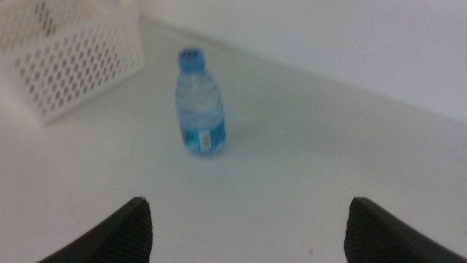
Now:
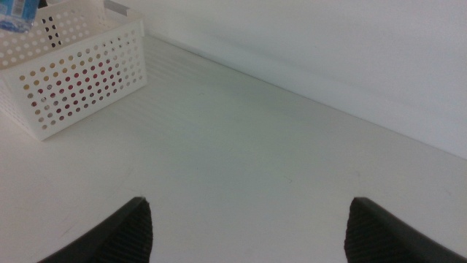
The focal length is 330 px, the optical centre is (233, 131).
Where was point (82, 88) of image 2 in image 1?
[79, 72]
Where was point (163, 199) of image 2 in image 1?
[166, 179]
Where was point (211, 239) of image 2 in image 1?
[216, 216]
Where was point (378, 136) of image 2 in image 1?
[383, 108]
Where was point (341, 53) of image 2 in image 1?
[343, 24]
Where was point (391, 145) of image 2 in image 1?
[397, 117]
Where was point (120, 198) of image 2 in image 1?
[123, 180]
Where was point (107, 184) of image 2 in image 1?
[110, 167]
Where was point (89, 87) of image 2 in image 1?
[87, 71]
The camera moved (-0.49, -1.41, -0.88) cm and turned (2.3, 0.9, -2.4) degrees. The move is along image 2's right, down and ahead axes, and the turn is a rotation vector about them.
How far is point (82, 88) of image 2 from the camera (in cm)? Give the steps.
In image 1: (79, 72)
Lens distortion: small
Without the rotation = (79, 72) rotated by (-2.3, -0.9, 2.4) degrees = (76, 79)
Disparity in y = 79 - 88 = -9 px, too small to triangulate
Estimated depth ≈ 56.8 cm
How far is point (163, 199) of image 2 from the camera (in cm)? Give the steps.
In image 1: (166, 179)
Lens distortion: small
Without the rotation = (166, 179) rotated by (-2.3, -0.9, 2.4) degrees = (158, 190)
Disparity in y = 190 - 199 = -9 px, too small to triangulate
Estimated depth ≈ 48.4 cm
